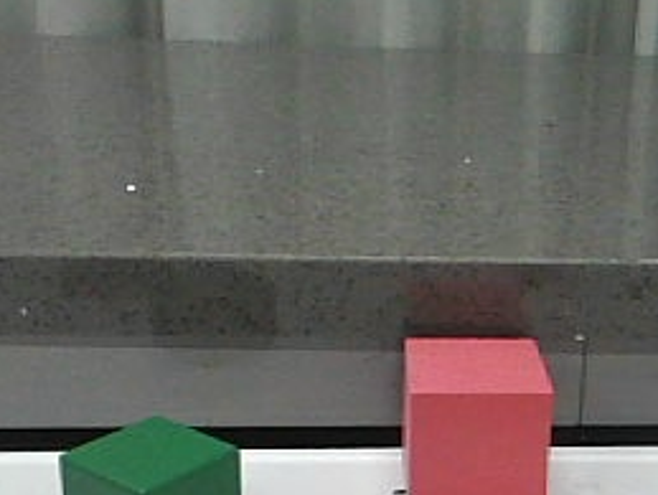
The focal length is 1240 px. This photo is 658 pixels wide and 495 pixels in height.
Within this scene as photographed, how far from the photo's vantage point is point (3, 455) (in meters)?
0.589

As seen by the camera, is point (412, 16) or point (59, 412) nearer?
point (59, 412)

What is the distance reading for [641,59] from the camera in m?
1.107

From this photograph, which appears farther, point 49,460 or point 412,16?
point 412,16

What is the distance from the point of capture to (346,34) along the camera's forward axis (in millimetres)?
1188

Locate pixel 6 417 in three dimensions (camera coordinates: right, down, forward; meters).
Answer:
(-0.149, 0.080, 0.601)

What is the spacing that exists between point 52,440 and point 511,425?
0.226m

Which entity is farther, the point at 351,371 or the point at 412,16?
the point at 412,16

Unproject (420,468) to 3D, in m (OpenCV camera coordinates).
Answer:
(0.038, 0.092, 0.514)

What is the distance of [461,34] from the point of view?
3.900 feet

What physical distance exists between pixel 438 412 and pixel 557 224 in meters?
0.151

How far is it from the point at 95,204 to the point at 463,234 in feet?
0.610

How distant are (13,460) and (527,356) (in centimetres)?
23.8

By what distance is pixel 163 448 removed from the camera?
1.596ft

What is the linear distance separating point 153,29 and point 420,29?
0.251 meters

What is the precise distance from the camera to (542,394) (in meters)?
0.503

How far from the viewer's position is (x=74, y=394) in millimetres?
595

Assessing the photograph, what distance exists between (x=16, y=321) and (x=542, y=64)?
0.625m

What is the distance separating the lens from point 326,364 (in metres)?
0.584

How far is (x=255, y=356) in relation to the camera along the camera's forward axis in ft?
1.918

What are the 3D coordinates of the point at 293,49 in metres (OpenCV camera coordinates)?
(-0.030, -0.174, 1.125)
